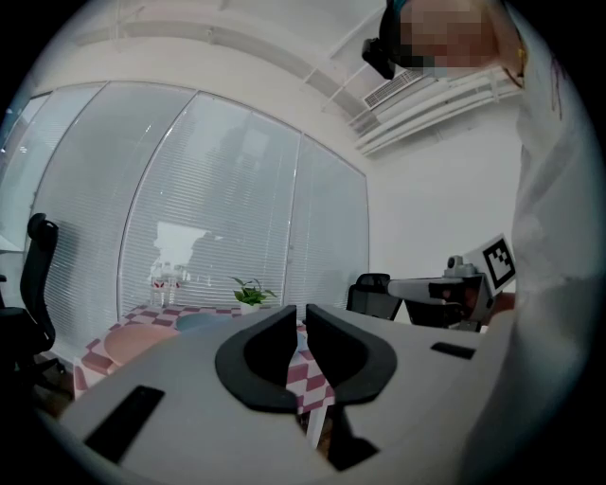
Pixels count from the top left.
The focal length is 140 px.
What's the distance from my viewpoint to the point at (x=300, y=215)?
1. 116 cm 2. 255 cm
1
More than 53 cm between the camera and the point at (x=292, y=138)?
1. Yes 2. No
1
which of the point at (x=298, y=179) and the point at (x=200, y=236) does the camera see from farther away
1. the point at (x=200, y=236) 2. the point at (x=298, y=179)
2
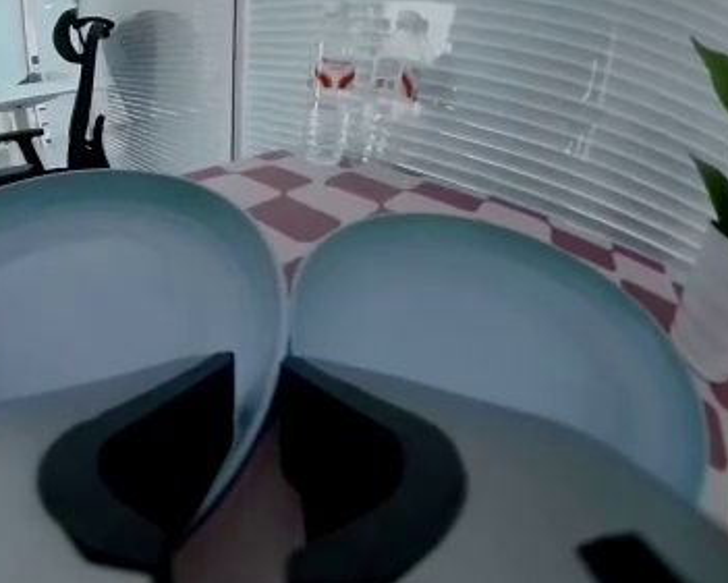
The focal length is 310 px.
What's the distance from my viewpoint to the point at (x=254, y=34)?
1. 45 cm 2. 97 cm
1
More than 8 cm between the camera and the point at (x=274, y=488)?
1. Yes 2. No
1
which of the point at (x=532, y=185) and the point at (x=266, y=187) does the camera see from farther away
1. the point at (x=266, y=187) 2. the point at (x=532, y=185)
2
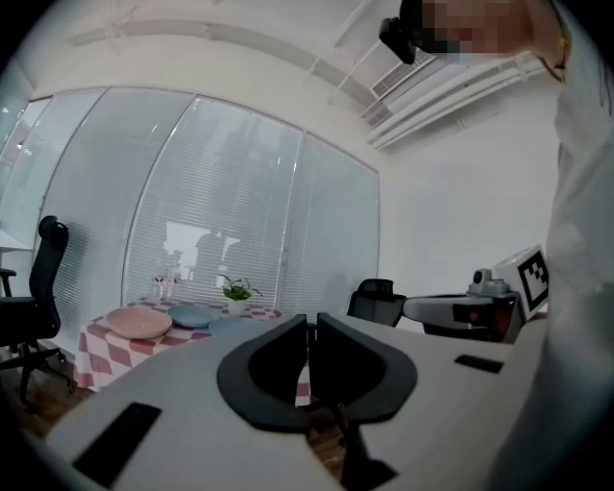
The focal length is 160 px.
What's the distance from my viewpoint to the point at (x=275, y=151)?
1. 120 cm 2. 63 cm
1
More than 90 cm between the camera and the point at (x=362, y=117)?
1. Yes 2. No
1
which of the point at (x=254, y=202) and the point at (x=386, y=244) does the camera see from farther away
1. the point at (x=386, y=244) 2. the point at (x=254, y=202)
1
